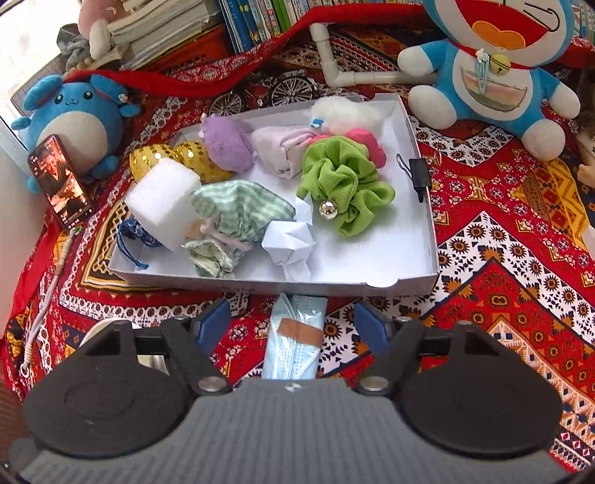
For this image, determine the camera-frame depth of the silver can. no silver can in view
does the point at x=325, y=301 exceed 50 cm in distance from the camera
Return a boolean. false
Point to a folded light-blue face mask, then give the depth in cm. x=293, y=346, 18.1 cm
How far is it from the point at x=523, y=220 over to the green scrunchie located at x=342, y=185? roughly 17.2 cm
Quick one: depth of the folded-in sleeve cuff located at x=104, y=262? not in view
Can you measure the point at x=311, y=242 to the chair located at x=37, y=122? not in this picture
